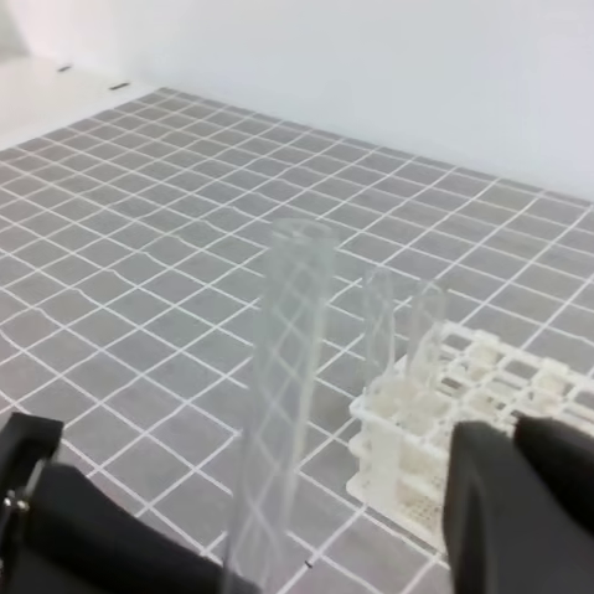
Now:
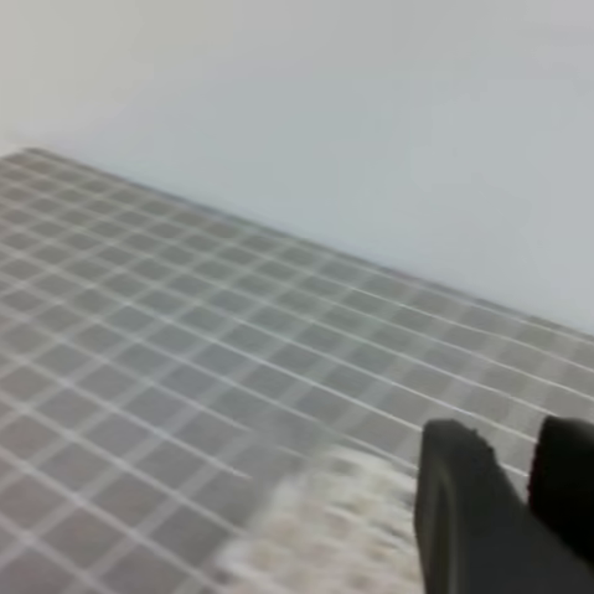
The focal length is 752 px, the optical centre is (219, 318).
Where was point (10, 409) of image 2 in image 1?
[161, 307]
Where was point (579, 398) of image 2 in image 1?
out of view
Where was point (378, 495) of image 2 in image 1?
[489, 360]
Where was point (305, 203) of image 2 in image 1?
[427, 121]
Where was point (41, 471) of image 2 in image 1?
[191, 354]
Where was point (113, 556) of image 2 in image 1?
[254, 418]
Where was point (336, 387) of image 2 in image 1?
[455, 286]
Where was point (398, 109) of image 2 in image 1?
[520, 19]
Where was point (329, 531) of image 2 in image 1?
[442, 386]
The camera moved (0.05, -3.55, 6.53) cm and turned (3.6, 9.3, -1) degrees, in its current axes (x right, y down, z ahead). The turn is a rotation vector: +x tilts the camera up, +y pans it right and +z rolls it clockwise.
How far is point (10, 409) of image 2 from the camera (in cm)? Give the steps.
Same point in image 1: (161, 307)
Lens distortion: small
Without the rotation = (161, 307) rotated by (-3.6, -9.3, 1) degrees = (35, 353)
Parallax in y = 353 - 409 = -56 px
Pixels from centre = 353 - 318 = 35 px
Depth = (focal length · move down - pixels from centre · move ahead) / parallax = (752 · (-3.55) - 35 · 6.53) / (-56) = (-2669.6 - 228.55) / (-56) = -2898.15 / (-56) = 51.8 cm
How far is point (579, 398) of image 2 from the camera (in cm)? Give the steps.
Same point in image 1: out of view, so can't triangulate
Depth by eye ≈ 57.4 cm
